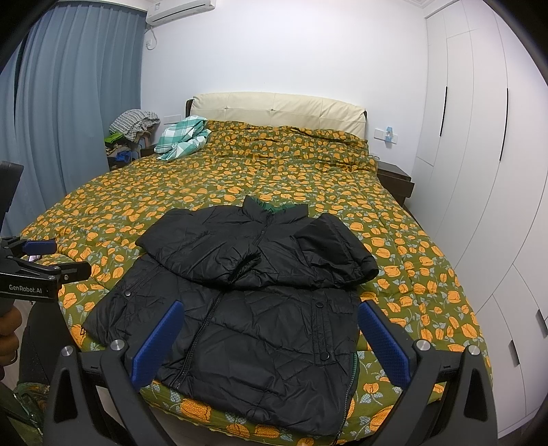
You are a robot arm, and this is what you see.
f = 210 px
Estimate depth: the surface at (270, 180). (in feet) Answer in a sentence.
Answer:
I'd estimate 3.5 feet.
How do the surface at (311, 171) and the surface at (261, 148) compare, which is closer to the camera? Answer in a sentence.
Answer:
It looks like the surface at (311, 171) is nearer.
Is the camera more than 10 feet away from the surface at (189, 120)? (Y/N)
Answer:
N.
